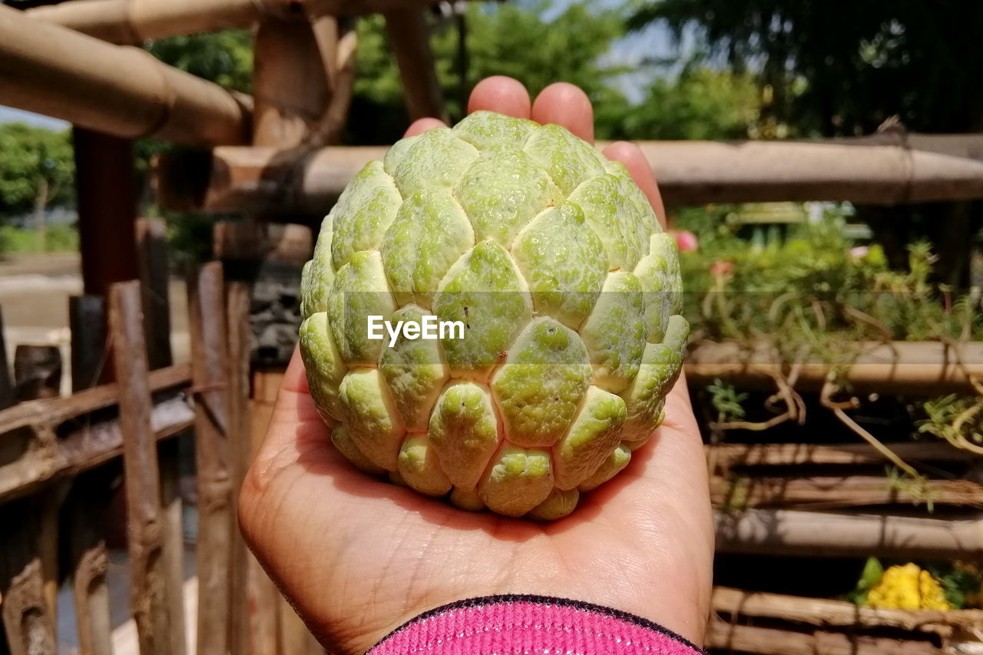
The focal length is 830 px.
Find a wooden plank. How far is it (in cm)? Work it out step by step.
Position in the image: (141, 473)
Edges: (124, 284), (157, 653)
Size in the image = sqrt((157 - 124)**2 + (653 - 284)**2) = 370 px
Actual size ~ 50.0 cm
Distance = focal length * actual size / size in the image = 830 * 50.0 / 370 = 112.2 cm
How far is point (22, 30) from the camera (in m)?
0.878
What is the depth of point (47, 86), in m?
0.925
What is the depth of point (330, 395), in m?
0.823
